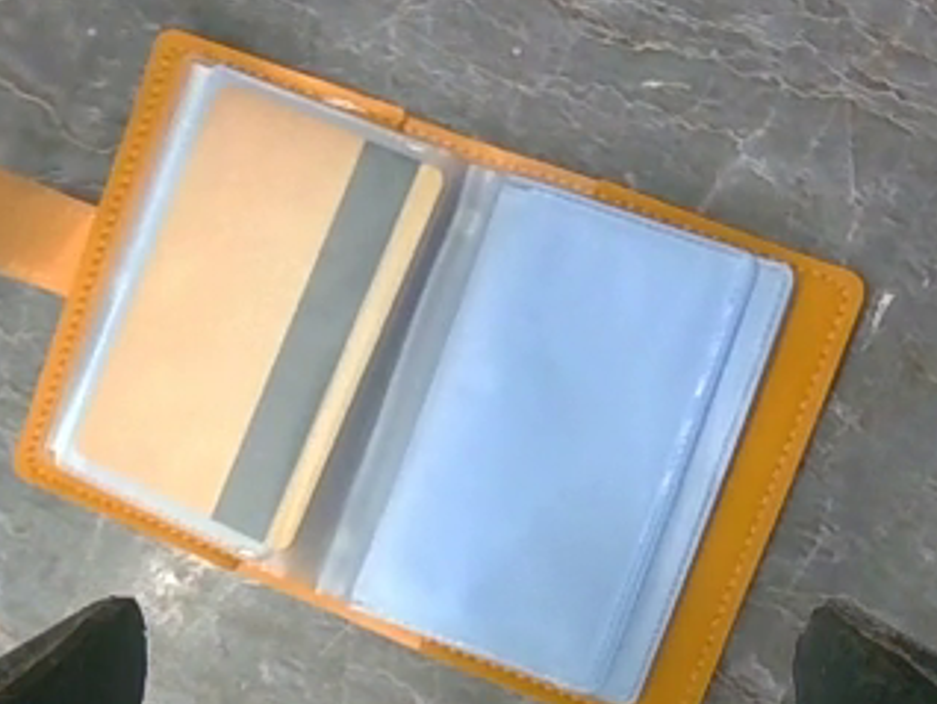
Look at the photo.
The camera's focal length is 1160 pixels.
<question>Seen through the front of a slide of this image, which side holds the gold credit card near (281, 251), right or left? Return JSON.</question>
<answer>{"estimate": "left"}</answer>
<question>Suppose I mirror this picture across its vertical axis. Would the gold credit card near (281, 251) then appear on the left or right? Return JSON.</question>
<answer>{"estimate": "right"}</answer>
